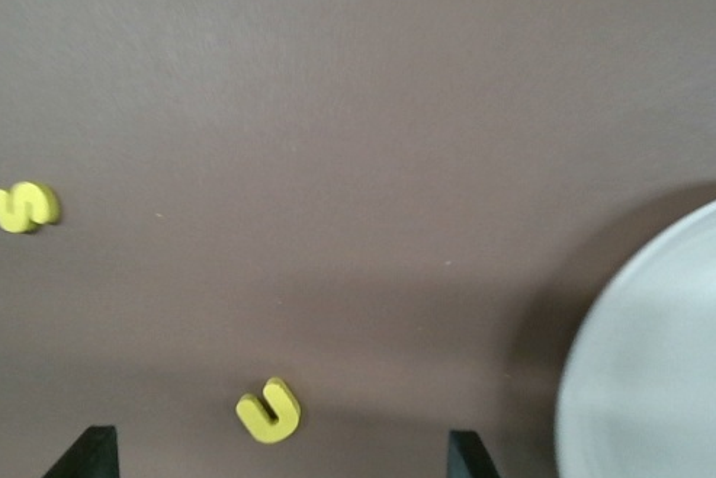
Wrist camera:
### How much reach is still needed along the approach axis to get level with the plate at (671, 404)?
2.8 inches

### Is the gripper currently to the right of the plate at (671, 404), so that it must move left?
no

